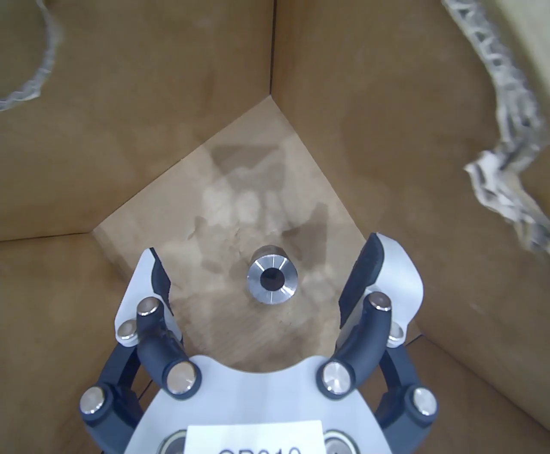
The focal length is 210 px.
### Please report the distance between the lens and the small metal cylinder at (271, 280).
Options: 16 cm | 28 cm
16 cm

### quick q: the spot at (410, 117) farther from cam than the spot at (292, 159)?
Options: No | Yes
No

### Could you check if the spot at (235, 232) is closer to the camera than 40 cm?
Options: No | Yes
Yes

### Estimate the real-world distance between the spot at (410, 117) and the small metal cylinder at (271, 280).
Options: 13 cm | 22 cm
13 cm

### Give an estimate of the distance between the spot at (113, 107) and the spot at (391, 272).
Options: 15 cm | 7 cm
15 cm

### How far is the spot at (383, 247) from me, looking through this camera?
Options: 5 cm | 2 cm | 1 cm | 9 cm
9 cm

### i need the depth for the spot at (391, 272)
Options: 17 cm | 8 cm
8 cm

